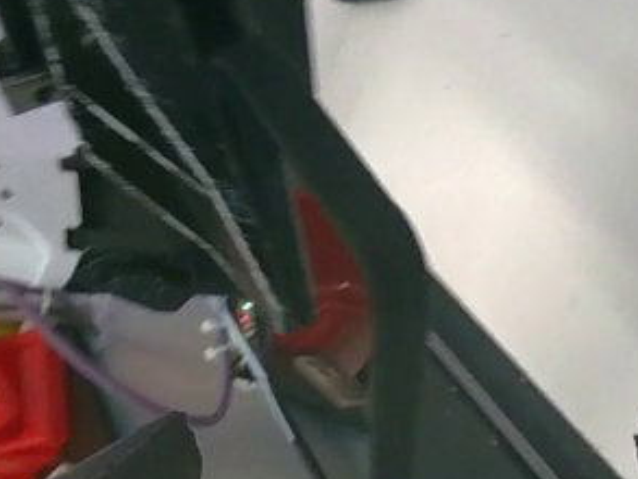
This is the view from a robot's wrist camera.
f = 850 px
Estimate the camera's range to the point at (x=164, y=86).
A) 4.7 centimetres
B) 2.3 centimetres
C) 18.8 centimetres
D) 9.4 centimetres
C
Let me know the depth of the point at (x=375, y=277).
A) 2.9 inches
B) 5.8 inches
B
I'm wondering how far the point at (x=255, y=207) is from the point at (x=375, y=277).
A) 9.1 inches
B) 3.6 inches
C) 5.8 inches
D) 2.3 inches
D
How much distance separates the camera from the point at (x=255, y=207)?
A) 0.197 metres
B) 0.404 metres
A
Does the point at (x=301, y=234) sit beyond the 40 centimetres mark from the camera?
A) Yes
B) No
B
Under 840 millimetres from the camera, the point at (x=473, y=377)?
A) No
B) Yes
B
